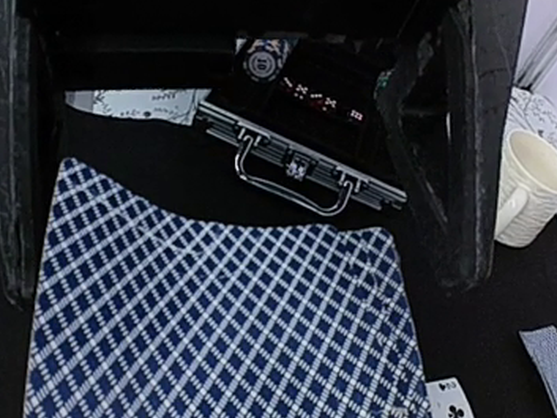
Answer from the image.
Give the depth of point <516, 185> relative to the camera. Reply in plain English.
The camera is separated from point <516, 185> by 47.1 cm.
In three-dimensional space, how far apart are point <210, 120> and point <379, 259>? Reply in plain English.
distance from point <210, 120> to point <379, 259> is roughly 37.8 cm
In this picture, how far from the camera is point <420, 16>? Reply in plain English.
Measured from the camera, point <420, 16> is 13.3 cm away.
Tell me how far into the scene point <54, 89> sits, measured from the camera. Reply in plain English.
Measured from the camera, point <54, 89> is 12.8 cm away.
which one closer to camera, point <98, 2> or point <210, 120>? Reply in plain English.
Between point <98, 2> and point <210, 120>, the lens is nearest to point <98, 2>.
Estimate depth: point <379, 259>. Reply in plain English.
Seen from the camera, point <379, 259> lies at a depth of 10.5 cm.
